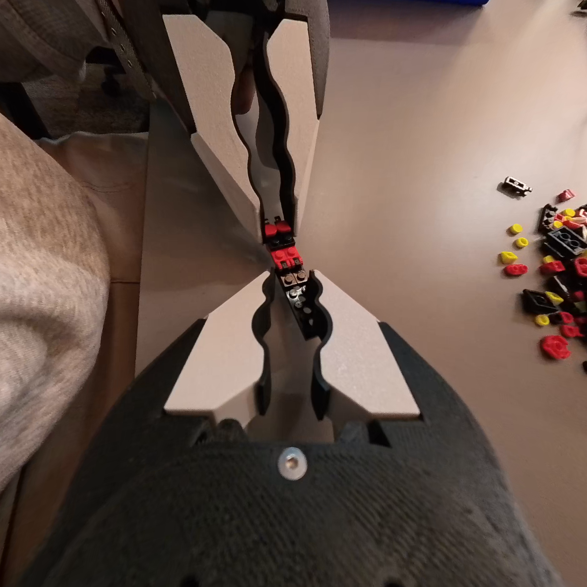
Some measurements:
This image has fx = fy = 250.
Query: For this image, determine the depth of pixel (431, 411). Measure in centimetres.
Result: 6.4 centimetres
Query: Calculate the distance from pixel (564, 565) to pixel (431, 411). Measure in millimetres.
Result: 170 millimetres
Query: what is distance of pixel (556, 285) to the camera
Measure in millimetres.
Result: 181 millimetres
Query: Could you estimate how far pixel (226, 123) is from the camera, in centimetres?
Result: 11.8 centimetres
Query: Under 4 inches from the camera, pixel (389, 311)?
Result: no
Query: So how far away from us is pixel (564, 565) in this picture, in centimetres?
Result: 13.1 centimetres
